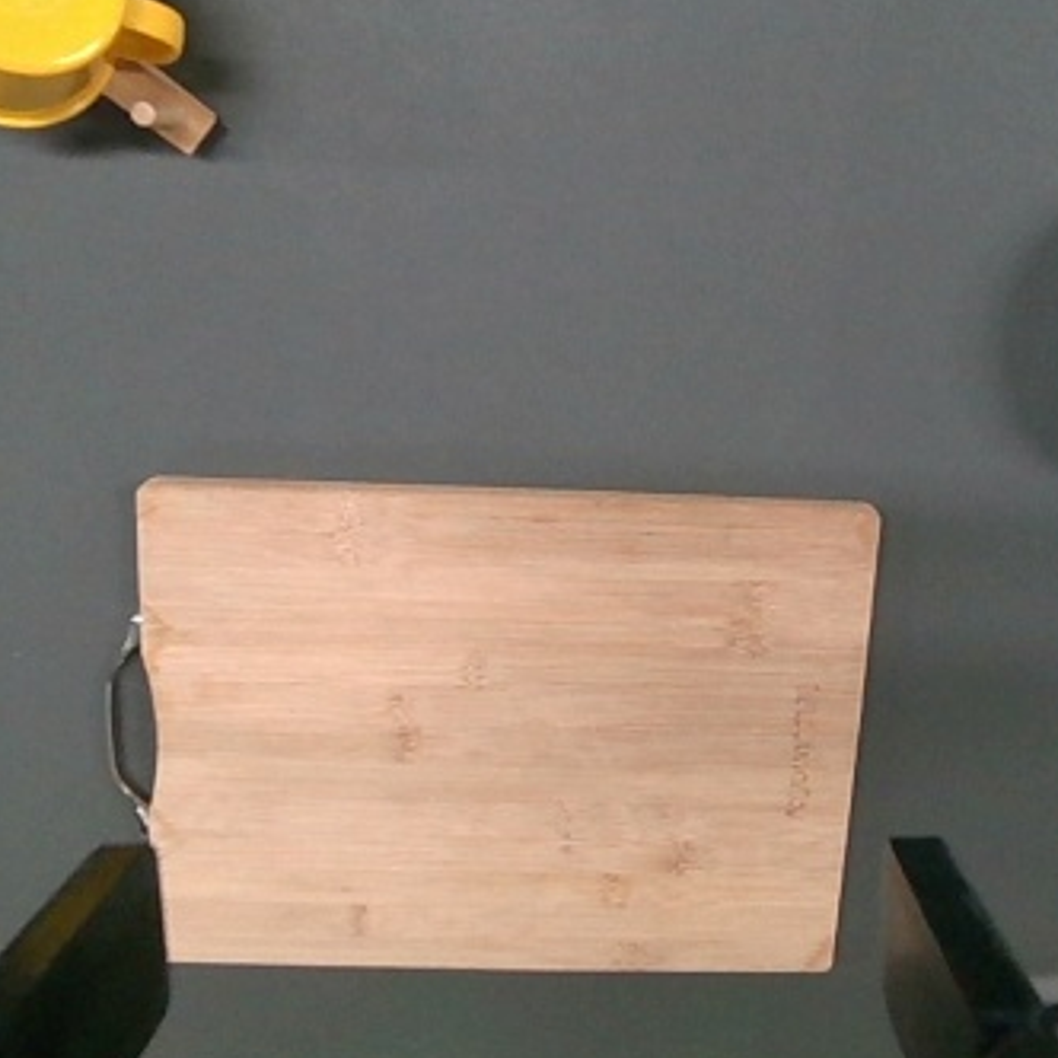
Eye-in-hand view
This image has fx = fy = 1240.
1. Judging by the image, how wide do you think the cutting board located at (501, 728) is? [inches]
12.7 inches.
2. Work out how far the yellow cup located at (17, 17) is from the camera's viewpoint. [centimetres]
40.7 centimetres.
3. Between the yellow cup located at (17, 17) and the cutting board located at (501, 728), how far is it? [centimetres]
35.0 centimetres.
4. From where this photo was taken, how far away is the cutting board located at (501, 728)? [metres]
0.572 metres.
